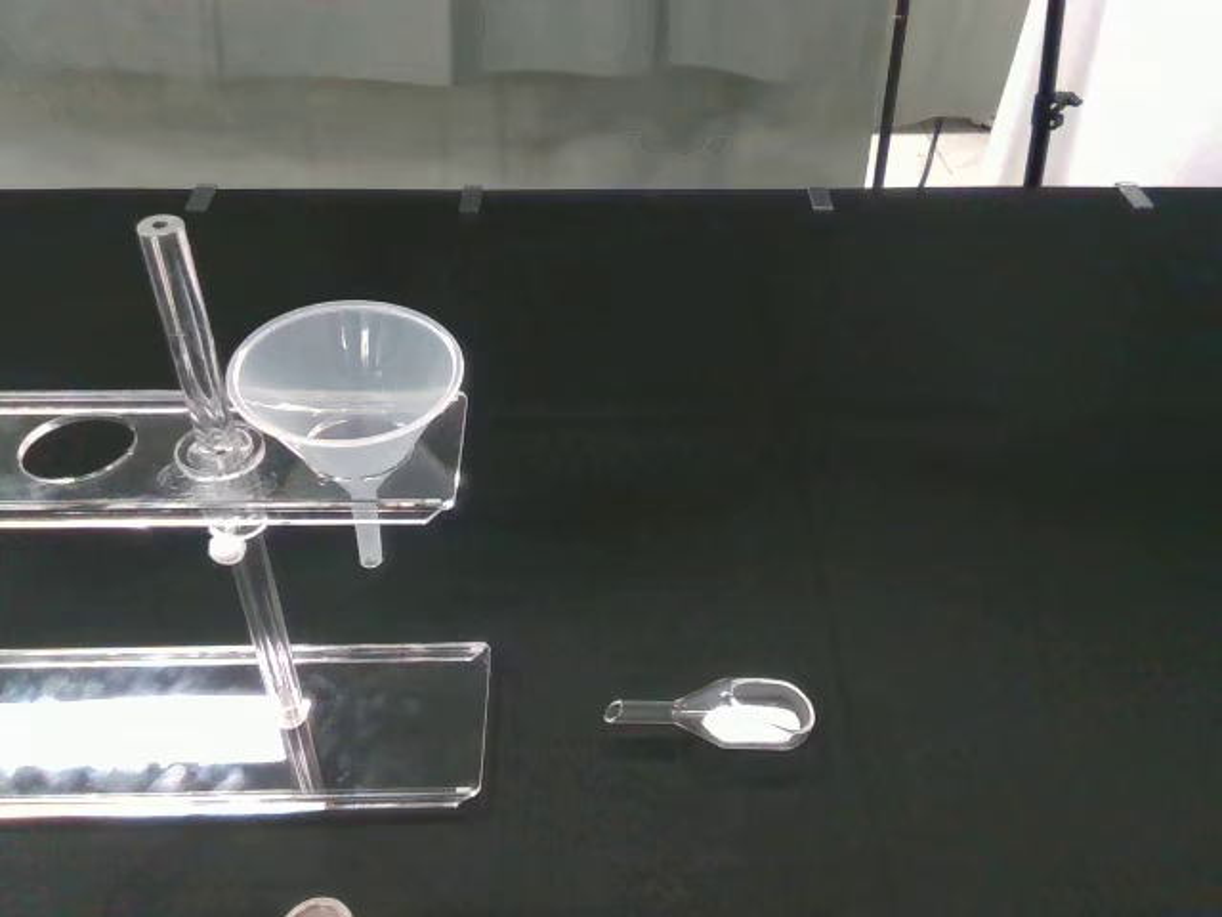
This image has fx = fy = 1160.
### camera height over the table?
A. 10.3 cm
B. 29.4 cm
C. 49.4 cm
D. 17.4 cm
C

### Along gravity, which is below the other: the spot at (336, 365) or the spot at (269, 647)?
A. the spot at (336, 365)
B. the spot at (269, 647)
B

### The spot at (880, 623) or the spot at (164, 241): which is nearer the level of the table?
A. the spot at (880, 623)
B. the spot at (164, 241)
A

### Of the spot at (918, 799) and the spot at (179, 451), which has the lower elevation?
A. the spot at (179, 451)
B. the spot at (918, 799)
B

